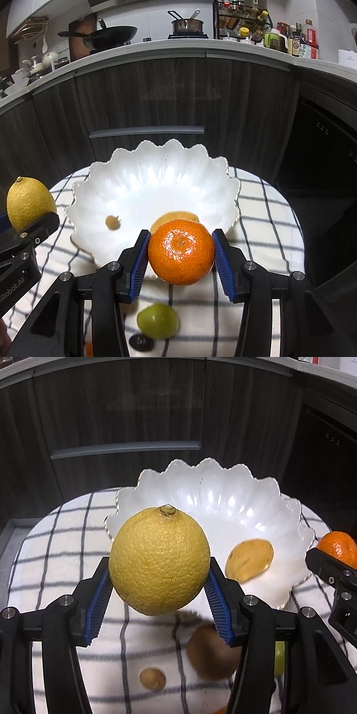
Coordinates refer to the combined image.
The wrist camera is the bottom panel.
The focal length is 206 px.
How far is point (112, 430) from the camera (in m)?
0.68
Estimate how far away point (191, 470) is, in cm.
36.6
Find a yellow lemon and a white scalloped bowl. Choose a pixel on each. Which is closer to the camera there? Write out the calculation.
Yellow lemon: at (159, 561), depth ≈ 7.9 cm
White scalloped bowl: at (241, 496), depth ≈ 34.8 cm
Depths: 7.9 < 34.8
Closer: yellow lemon
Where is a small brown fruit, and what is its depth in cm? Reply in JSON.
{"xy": [153, 678], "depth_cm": 14.9}
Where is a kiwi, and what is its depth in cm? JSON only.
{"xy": [210, 653], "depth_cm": 15.1}
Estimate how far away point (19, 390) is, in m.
0.53
